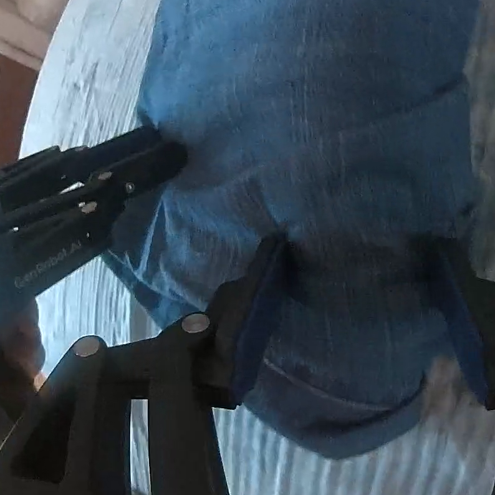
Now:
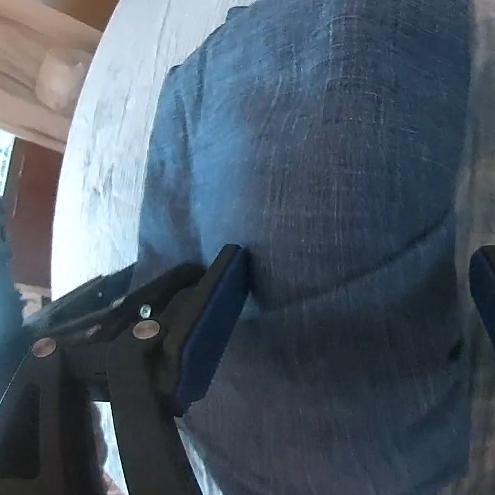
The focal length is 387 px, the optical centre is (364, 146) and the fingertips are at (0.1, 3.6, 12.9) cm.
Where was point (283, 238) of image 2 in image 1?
[320, 72]
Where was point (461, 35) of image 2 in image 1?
out of view
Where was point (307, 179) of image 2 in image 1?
[348, 17]
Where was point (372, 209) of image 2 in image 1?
[409, 51]
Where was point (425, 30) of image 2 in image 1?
out of view
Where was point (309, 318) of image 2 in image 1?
[345, 148]
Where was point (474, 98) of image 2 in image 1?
out of view
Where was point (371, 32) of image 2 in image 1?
out of view
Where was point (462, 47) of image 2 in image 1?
out of view
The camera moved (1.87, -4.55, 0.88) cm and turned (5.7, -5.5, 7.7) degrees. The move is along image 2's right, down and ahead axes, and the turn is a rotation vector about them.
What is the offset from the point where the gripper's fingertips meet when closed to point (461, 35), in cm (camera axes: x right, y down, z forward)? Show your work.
In image 1: out of view, so can't triangulate
Depth ≈ 14.1 cm
Right of the camera ≈ 3.7 cm
Down from the camera ≈ -4.3 cm
Offset = (right, down, depth) - fingertips = (3.7, -4.3, 14.1) - (0.1, 3.6, 12.9) = (3.6, -7.9, 1.2) cm
Would closing now pinch that exact spot? no
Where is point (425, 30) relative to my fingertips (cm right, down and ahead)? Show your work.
In image 1: out of view, so can't triangulate
Depth ≈ 13.5 cm
Right of the camera ≈ 2.2 cm
Down from the camera ≈ -4.2 cm
Offset = (right, down, depth) - fingertips = (2.2, -4.2, 13.5) - (0.1, 3.6, 12.9) = (2.1, -7.8, 0.6) cm
Would closing now pinch that exact spot? no
